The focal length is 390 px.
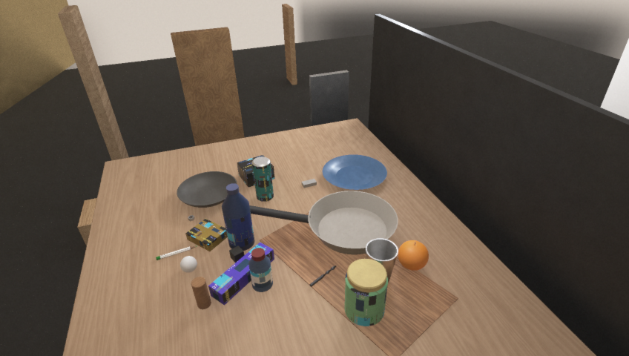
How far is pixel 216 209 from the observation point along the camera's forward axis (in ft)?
3.83

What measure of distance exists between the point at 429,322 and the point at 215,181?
30.59 inches

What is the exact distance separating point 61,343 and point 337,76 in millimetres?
2180

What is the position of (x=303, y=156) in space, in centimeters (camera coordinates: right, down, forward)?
(-3.9, -7.6, 141.1)

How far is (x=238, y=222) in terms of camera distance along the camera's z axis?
3.168ft

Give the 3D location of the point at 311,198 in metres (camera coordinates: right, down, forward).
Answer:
(-0.010, 0.063, 1.202)

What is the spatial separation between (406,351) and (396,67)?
96.4 cm

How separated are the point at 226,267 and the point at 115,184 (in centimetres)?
58.1

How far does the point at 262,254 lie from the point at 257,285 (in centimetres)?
8.5

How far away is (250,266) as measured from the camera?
0.88m

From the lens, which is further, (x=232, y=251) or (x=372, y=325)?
(x=232, y=251)

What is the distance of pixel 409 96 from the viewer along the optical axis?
1344 millimetres

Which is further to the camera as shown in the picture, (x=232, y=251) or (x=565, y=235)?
(x=232, y=251)

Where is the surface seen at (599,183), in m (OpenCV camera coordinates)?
(0.544, 0.011, 0.744)

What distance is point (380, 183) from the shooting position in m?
1.22

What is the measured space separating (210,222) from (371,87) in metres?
0.90

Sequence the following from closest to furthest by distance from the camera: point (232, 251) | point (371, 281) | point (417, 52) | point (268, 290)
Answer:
point (371, 281) < point (268, 290) < point (232, 251) < point (417, 52)

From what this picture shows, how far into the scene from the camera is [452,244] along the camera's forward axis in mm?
1021

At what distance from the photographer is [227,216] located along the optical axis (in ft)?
3.15

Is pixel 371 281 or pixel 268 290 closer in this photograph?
pixel 371 281

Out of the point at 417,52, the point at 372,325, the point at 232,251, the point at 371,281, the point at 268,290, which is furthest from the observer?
the point at 417,52

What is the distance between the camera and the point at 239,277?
89.9 centimetres

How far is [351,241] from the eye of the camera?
103.0cm
